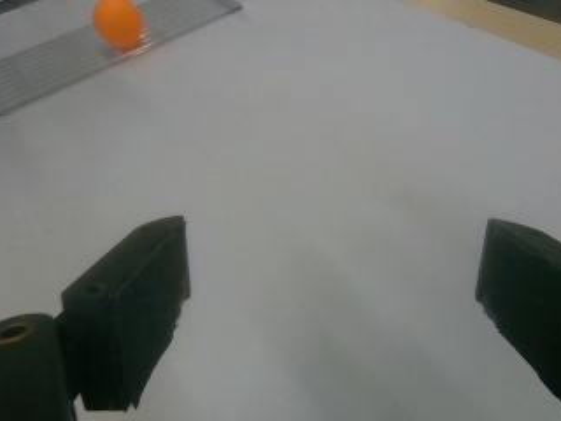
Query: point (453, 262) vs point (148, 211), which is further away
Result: point (148, 211)
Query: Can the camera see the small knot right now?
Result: no
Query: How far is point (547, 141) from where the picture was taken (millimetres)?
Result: 236 mm
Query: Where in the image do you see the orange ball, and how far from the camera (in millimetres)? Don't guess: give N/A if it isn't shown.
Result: (118, 21), 332 mm
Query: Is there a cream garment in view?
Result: no
